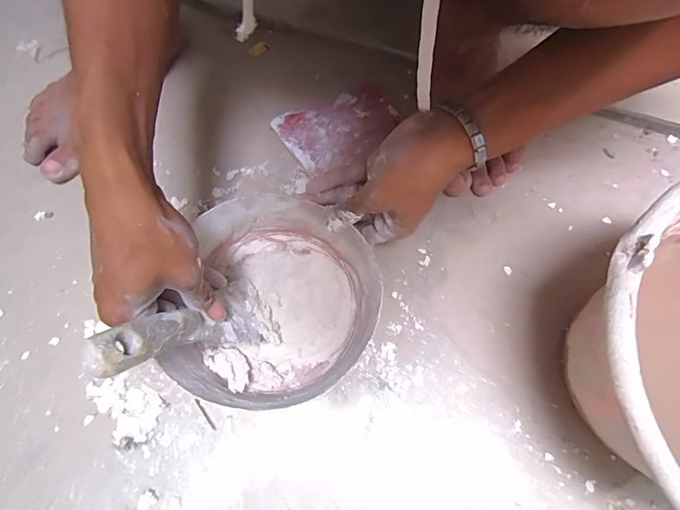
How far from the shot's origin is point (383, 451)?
0.337 metres

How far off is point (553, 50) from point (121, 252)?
12.77 inches

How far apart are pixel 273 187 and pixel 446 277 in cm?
21.2

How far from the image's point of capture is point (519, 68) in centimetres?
27.6

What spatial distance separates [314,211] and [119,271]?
176 millimetres

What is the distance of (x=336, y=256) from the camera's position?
0.392 metres

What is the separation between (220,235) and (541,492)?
0.368m

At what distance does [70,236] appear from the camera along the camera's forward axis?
41.4 cm

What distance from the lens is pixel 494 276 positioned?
1.281 feet

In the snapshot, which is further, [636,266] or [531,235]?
[531,235]

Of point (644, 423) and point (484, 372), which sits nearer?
point (644, 423)

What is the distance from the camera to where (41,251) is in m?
0.410

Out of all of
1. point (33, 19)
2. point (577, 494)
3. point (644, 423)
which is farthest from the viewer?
point (33, 19)

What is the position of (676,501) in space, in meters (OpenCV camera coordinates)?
(0.167, 0.122, 0.188)

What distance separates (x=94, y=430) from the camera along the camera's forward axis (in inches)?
13.69

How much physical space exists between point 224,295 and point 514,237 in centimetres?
30.1

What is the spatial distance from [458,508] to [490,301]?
185mm

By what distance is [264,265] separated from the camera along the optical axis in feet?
1.291

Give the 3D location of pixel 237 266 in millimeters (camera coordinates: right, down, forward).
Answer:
(-106, 12, 393)

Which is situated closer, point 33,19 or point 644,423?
point 644,423

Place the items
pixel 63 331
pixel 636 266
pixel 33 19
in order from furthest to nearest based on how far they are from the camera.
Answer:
pixel 33 19
pixel 63 331
pixel 636 266

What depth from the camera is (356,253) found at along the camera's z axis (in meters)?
0.362

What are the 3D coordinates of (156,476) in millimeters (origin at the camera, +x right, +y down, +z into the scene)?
(-162, 195, 335)
